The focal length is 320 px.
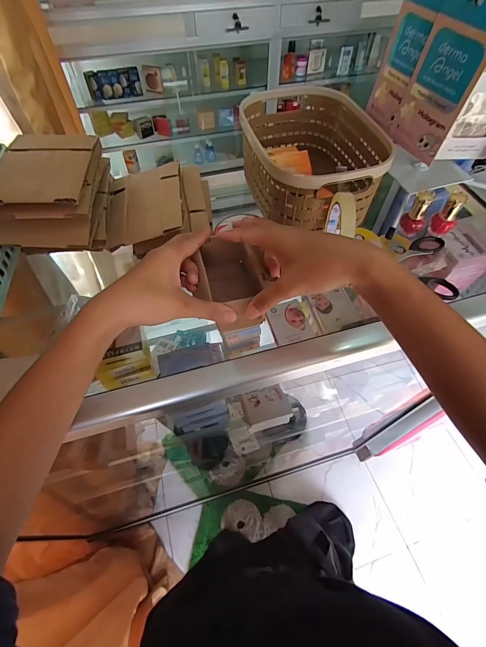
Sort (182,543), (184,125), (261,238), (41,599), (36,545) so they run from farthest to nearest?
(184,125) → (182,543) → (36,545) → (41,599) → (261,238)

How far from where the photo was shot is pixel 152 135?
162.7 cm

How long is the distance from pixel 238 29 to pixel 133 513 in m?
1.928

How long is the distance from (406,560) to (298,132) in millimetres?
1317

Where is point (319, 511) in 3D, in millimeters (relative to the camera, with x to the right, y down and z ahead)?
(265, 649, 1095)

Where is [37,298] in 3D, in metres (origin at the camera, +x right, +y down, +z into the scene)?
(-0.448, -0.054, 0.693)

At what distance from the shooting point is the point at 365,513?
113.4 centimetres

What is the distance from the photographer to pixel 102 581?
0.820m

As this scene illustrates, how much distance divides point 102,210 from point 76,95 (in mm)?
1827

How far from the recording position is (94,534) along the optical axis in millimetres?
982

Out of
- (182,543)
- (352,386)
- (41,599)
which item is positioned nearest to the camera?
(41,599)

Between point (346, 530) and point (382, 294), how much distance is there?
3.707 feet

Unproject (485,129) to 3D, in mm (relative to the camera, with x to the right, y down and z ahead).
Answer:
(276, -221, 360)

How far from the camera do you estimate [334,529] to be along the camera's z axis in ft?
3.448

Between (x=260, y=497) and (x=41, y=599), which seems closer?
(x=41, y=599)

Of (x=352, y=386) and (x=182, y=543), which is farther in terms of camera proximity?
(x=352, y=386)

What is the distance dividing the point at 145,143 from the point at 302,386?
4.820ft

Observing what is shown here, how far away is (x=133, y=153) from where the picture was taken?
1.692 metres

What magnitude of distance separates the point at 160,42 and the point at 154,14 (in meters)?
0.096

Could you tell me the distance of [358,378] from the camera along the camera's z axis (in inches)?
52.27

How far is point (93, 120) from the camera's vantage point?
1.613m

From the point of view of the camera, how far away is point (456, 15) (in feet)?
0.994

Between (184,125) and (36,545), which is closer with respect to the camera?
(36,545)
